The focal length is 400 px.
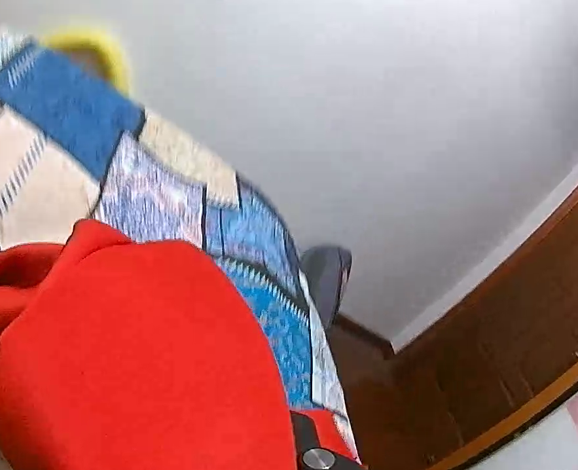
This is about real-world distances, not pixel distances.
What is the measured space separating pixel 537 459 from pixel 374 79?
54.33 inches

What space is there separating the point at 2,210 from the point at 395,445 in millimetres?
1848

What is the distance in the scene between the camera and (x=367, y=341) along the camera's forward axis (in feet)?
7.240

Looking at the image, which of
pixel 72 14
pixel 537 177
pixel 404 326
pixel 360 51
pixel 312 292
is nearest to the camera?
pixel 72 14

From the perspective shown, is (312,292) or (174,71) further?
(312,292)

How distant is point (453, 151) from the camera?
5.416 feet

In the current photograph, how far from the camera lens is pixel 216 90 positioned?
1.295m

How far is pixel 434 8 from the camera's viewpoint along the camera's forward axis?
126.4 cm

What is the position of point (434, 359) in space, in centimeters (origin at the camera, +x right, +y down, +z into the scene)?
(82.0, 66.3, 203.9)

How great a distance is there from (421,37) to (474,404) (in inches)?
65.33

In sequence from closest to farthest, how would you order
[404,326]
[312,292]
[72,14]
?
[72,14] < [312,292] < [404,326]

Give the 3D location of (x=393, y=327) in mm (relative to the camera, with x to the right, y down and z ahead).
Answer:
(619, 528, 2254)

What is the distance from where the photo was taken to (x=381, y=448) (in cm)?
155.1

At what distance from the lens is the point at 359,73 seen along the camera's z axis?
136.8 centimetres

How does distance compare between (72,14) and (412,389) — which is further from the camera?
(412,389)

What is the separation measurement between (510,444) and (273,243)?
0.983m

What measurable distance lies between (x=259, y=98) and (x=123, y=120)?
32.57 inches

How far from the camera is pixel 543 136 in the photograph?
5.628ft

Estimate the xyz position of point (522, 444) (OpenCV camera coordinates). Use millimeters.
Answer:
(736, 600, 947)

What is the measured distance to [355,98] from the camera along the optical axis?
1.421 meters

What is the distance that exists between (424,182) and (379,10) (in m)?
0.780

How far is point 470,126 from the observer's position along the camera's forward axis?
5.221ft

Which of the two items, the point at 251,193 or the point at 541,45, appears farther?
the point at 541,45
